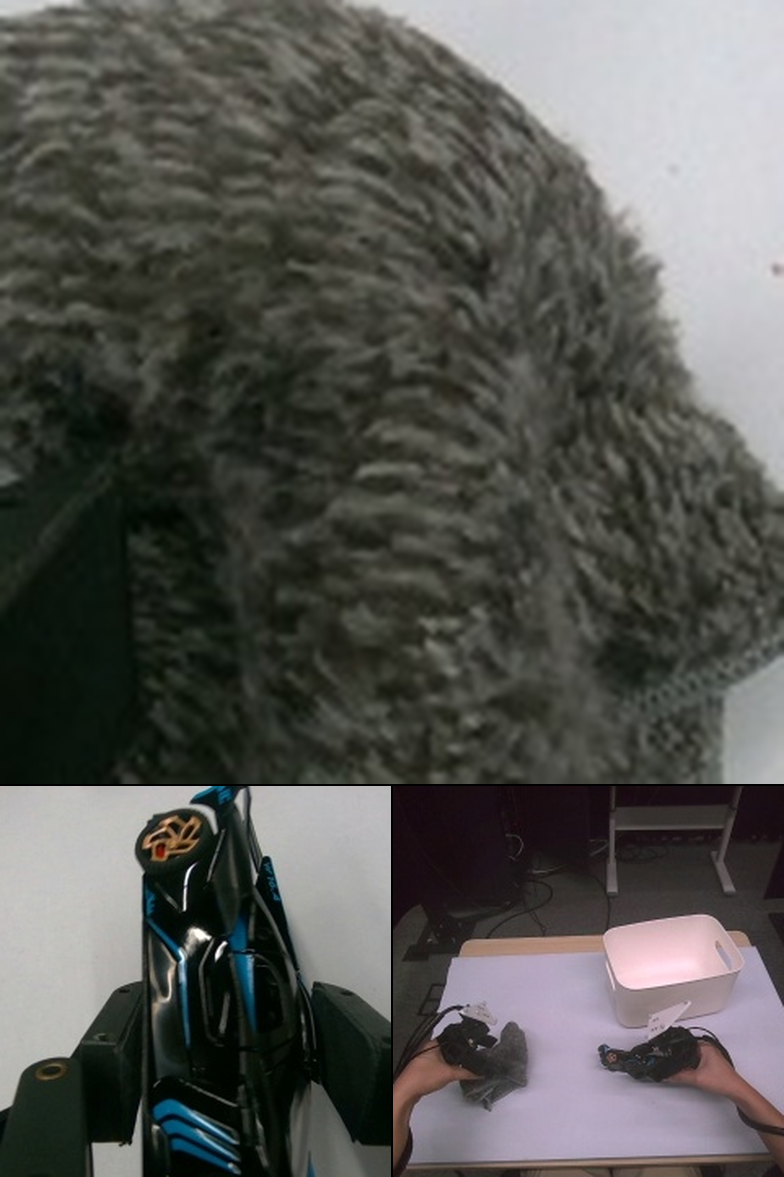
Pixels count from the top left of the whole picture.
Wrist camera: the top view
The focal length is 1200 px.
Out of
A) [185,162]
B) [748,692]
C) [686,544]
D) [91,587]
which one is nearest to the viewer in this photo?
[91,587]

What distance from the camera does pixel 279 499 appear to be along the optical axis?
9.3cm

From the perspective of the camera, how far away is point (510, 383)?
0.084 metres

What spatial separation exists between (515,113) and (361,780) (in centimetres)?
5.6

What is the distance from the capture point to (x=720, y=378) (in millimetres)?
182

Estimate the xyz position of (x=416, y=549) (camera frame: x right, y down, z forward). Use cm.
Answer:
(0.2, 1.2, 9.0)

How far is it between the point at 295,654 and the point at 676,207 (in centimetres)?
12.1

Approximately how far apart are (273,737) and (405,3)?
0.136 meters

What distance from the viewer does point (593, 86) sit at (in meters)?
0.195

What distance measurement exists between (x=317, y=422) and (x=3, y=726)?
0.110 feet

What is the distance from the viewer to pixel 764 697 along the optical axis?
6.62 inches

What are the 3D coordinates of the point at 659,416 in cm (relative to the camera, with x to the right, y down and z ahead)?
(3.0, 0.3, 13.4)

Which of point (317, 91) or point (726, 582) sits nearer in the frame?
point (317, 91)

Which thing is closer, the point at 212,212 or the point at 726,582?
the point at 212,212

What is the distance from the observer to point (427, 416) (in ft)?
0.304

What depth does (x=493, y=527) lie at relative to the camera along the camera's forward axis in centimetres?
9.2

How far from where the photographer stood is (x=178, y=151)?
0.360 feet
